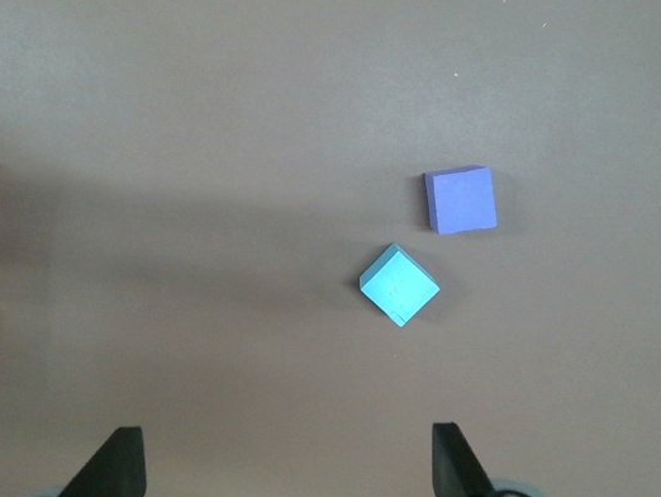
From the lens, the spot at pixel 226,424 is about 61.5 cm away.
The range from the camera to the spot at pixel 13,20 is 54.4 cm.
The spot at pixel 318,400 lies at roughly 60.3 cm from the camera.
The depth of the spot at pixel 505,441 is 60.1 cm.
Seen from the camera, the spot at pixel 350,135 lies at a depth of 54.8 cm.
